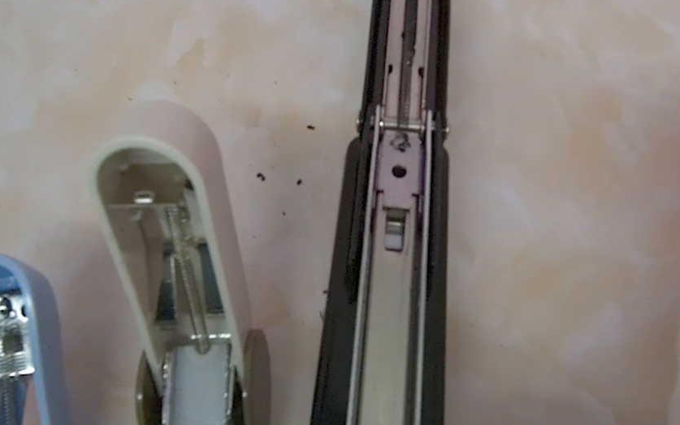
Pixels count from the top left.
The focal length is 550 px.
Q1. Who's closer to the camera, the surface at (664, 75) or the surface at (403, 270)?
A) the surface at (403, 270)
B) the surface at (664, 75)
A1. A)

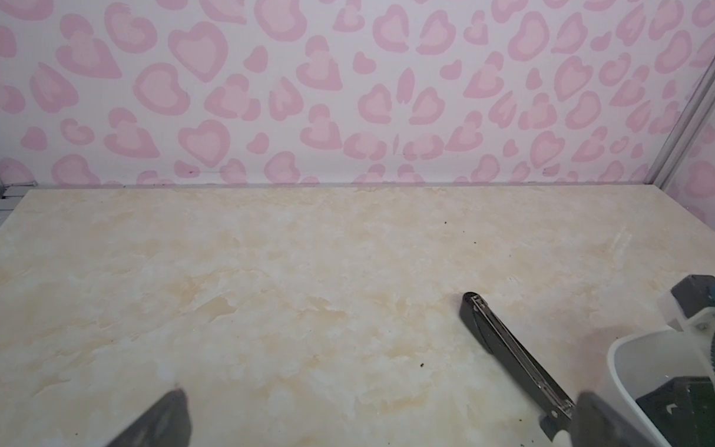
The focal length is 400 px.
Q2. Who's closer to the camera, the surface at (68, 404) or the surface at (613, 235)?
A) the surface at (68, 404)
B) the surface at (613, 235)
A2. A)

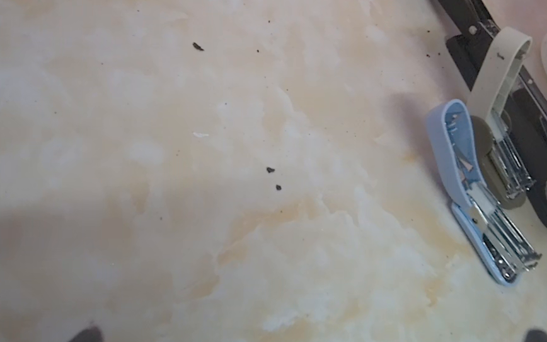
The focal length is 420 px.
Q3. Who's closer to the camera, the surface at (408, 67) or the surface at (154, 95)?
A) the surface at (408, 67)
B) the surface at (154, 95)
A3. B)

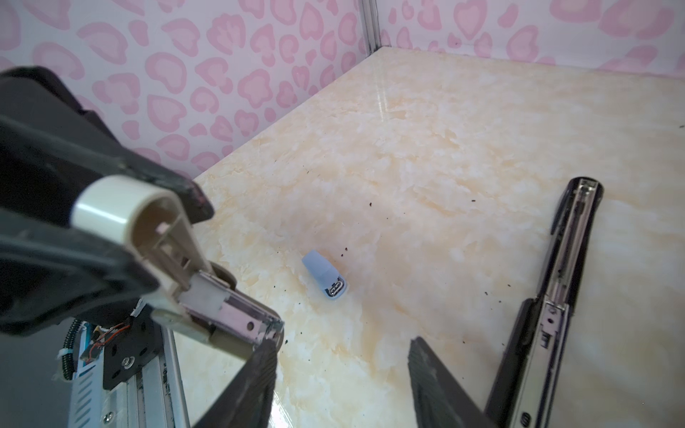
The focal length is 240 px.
Q4. Who's closer to the camera, the surface at (322, 213) or the surface at (577, 242)?
A) the surface at (322, 213)
B) the surface at (577, 242)
A4. B)

